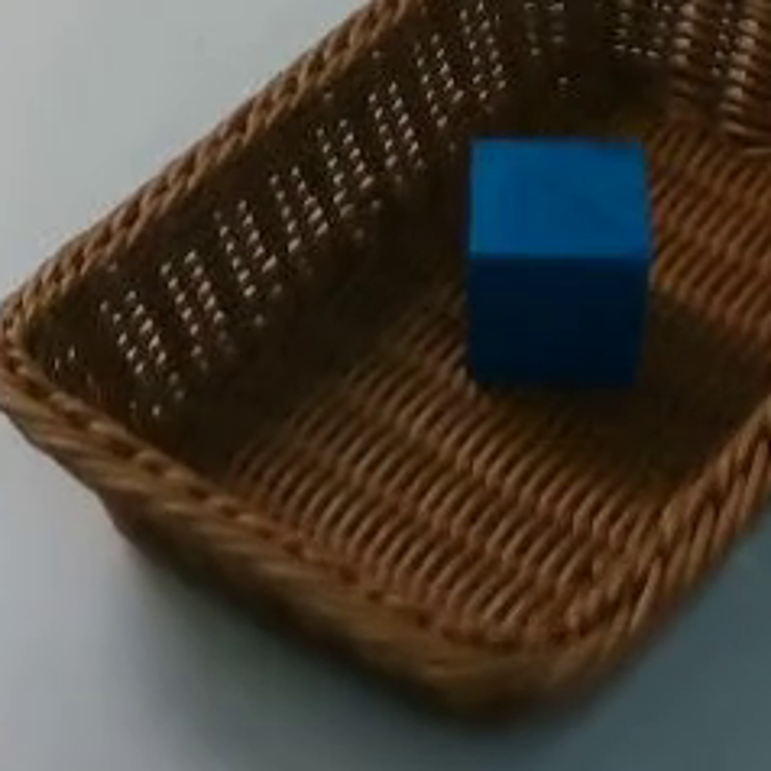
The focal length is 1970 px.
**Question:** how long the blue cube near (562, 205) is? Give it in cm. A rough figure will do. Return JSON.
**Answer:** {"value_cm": 7}

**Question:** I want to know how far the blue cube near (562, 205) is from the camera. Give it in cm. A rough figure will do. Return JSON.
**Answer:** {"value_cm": 54}

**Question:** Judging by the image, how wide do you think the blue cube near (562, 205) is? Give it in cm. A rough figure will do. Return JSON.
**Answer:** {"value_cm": 5}

